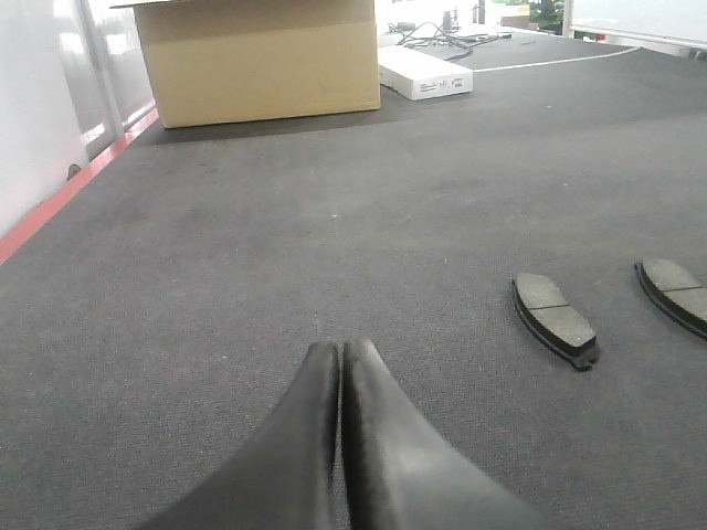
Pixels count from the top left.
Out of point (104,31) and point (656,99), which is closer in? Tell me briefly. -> It looks like point (656,99) is nearer.
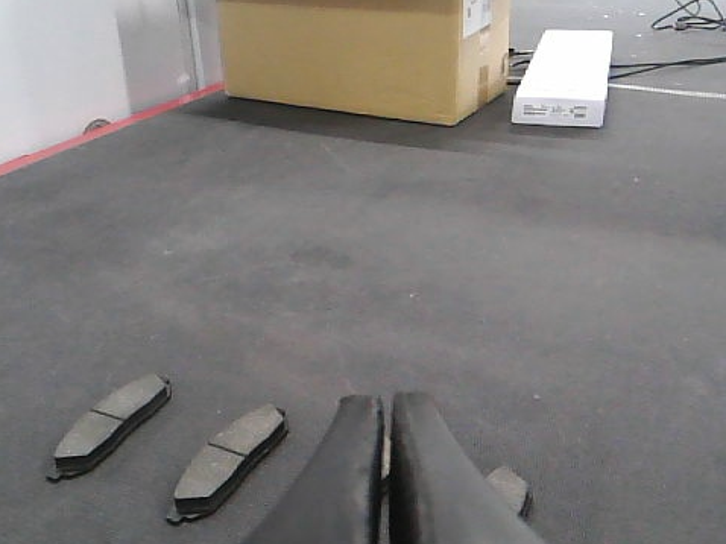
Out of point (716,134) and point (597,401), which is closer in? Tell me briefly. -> It looks like point (597,401) is nearer.
